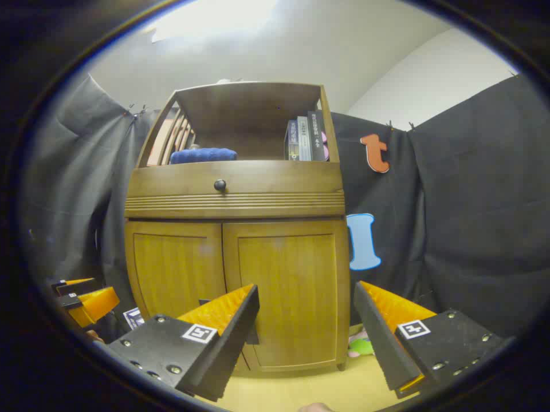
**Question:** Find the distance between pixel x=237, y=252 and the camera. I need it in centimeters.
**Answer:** 35.3 centimetres

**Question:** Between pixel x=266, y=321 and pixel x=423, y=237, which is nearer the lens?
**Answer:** pixel x=266, y=321

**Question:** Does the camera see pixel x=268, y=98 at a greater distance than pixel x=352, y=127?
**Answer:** no

